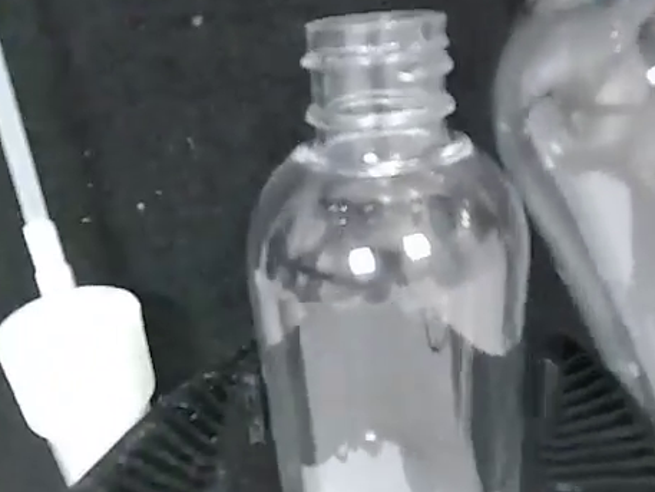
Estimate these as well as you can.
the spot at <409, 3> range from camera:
0.107 m
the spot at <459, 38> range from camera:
0.110 m
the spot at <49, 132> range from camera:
0.111 m
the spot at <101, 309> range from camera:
0.114 m
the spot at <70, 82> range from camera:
0.109 m
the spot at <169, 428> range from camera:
0.103 m
